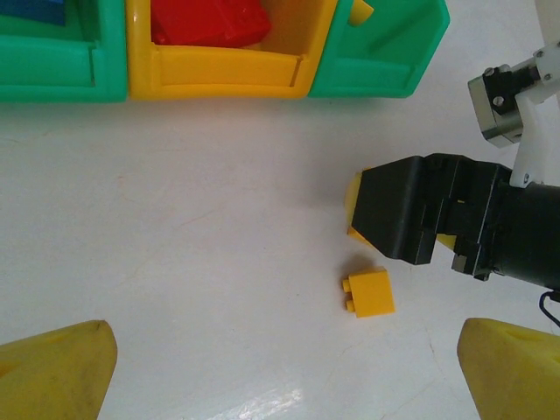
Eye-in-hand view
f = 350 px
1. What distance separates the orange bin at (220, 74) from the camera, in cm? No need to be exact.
20 centimetres
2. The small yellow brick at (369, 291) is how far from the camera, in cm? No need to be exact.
26 centimetres
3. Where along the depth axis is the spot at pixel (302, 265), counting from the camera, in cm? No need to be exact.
25 centimetres
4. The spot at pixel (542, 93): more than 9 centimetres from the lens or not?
yes
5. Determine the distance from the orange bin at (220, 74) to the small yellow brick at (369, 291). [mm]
183 millimetres
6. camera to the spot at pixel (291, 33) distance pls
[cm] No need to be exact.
23 centimetres
